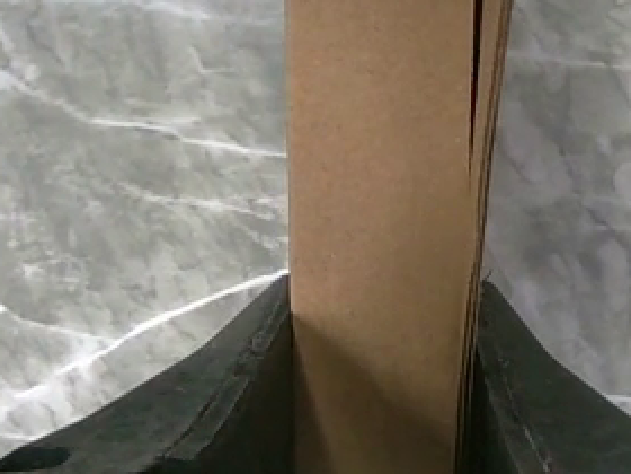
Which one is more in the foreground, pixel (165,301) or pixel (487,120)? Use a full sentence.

Of pixel (165,301) and pixel (487,120), nearest the camera position is pixel (487,120).

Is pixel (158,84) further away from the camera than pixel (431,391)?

yep

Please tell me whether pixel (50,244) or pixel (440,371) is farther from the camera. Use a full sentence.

Of the pair pixel (50,244) and pixel (440,371), the one farther out is pixel (50,244).

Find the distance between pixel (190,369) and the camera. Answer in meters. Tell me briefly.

The camera's distance to pixel (190,369) comes out to 0.11 meters.

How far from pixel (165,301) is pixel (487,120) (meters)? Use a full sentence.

The segment joining pixel (487,120) and pixel (165,301) has a length of 0.13 meters.

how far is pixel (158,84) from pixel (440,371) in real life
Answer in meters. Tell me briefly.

Pixel (440,371) and pixel (158,84) sit about 0.11 meters from each other.

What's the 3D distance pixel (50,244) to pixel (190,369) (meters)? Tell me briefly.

The distance of pixel (50,244) from pixel (190,369) is about 0.13 meters.

